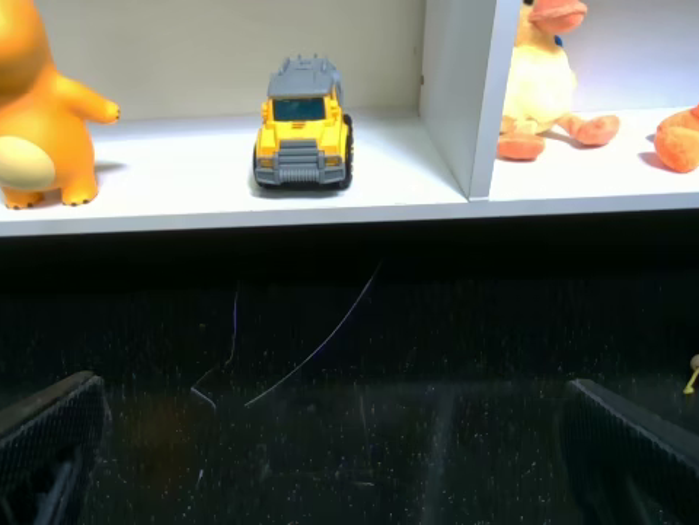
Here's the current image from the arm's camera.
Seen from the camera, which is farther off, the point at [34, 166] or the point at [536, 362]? the point at [536, 362]
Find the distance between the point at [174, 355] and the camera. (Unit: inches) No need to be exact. 13in
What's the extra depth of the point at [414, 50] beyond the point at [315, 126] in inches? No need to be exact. 6in
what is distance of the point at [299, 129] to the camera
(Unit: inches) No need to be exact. 11in
